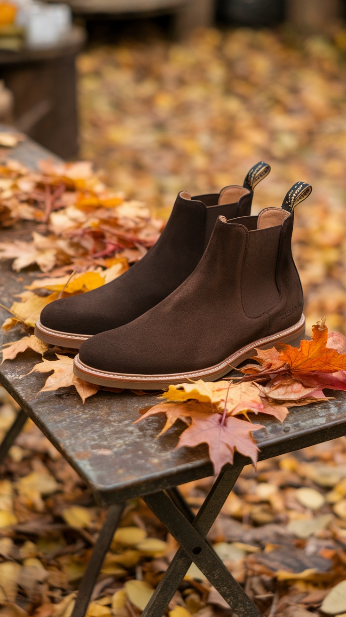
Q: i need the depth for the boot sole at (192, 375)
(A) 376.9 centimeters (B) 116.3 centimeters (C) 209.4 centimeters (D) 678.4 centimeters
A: (B)
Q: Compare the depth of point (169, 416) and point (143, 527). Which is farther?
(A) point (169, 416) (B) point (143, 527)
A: (B)
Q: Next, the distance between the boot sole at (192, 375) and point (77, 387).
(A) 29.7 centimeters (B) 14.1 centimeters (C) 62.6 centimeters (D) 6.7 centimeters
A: (B)
